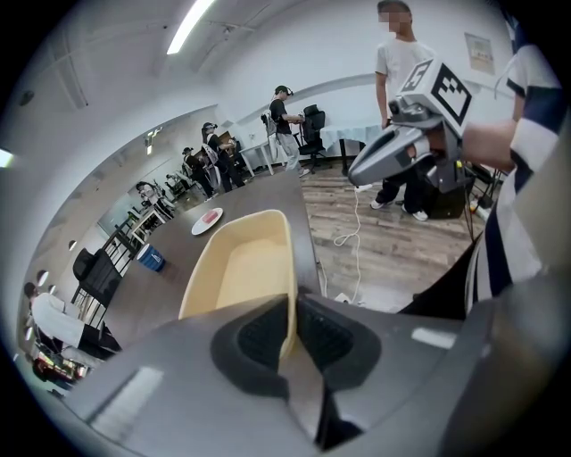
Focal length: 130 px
Relative to the camera, the spot at pixel (359, 136) sits at a depth of 1292 mm.
The spot at pixel (368, 170) is at a depth of 136 mm.
The distance between the lens and the spot at pixel (385, 140) is 149 mm.
